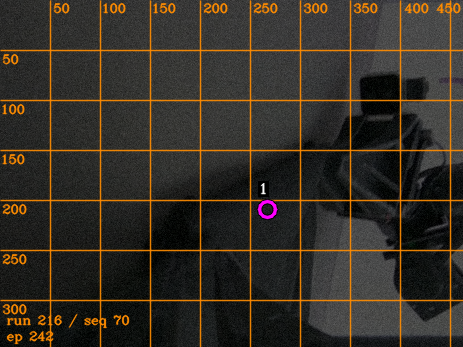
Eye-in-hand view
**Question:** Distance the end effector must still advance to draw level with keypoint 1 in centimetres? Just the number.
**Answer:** 6.3

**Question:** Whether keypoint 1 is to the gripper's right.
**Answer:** Yes

